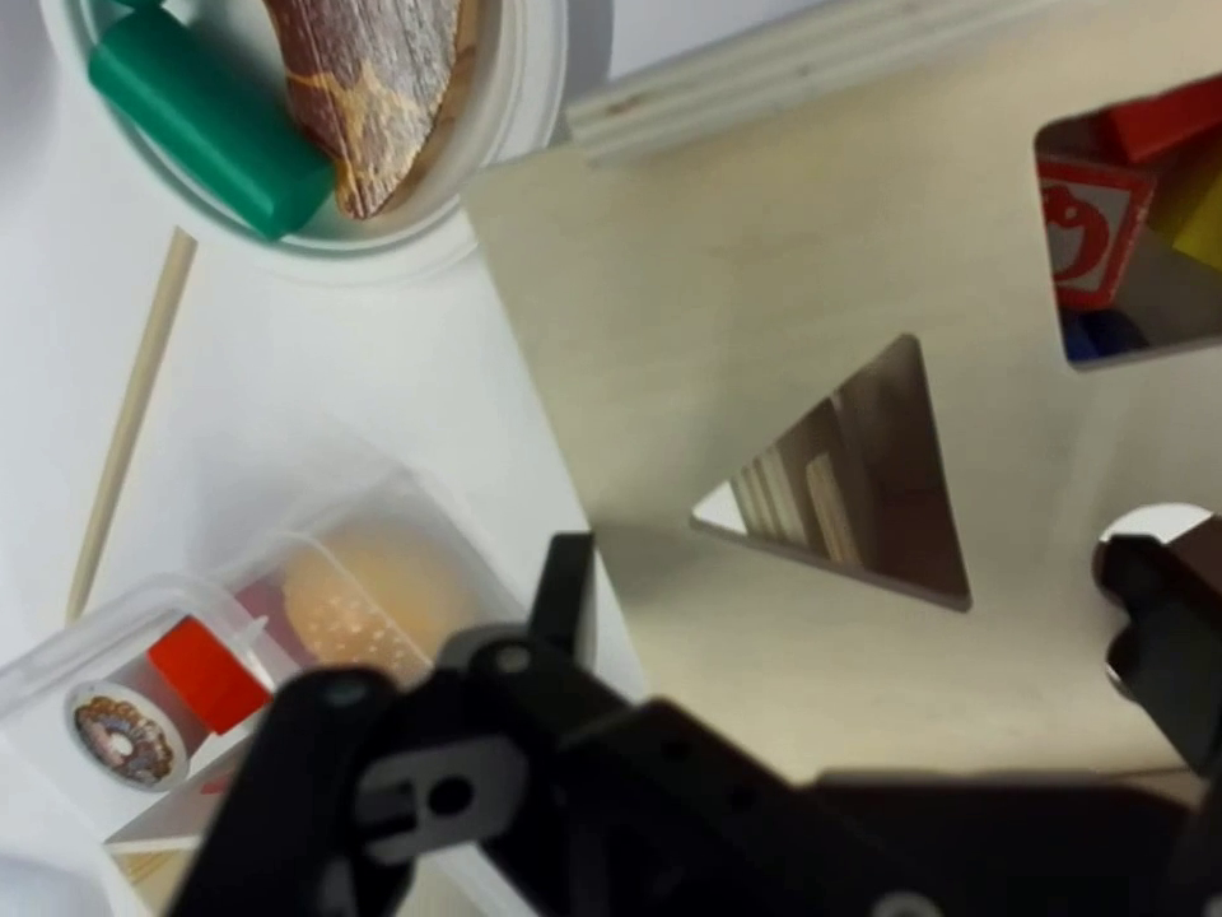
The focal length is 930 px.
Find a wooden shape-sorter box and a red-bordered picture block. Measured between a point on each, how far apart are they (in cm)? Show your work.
Wooden shape-sorter box: pixel (719, 265), depth: about 13.9 cm
Red-bordered picture block: pixel (1094, 195), depth: about 20.9 cm
Offset in the image plane: about 9.3 cm
Depth offset = 20.9 - 13.9 = 7.0 cm
Straight-line distance = sqrt(offset in the image plane^2 + depth offset^2) = sqrt(9.3^2 + 7.0^2) = 11.6 cm
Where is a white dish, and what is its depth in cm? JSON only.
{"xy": [544, 52], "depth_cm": 24.0}
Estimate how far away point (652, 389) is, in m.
0.150
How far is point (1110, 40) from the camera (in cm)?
11.6
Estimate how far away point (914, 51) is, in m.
0.109
